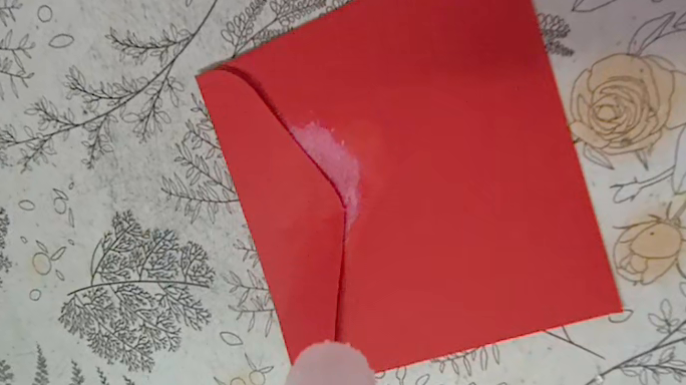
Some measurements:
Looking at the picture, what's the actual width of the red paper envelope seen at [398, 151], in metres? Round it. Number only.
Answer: 0.10
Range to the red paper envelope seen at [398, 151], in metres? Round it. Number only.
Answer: 0.20
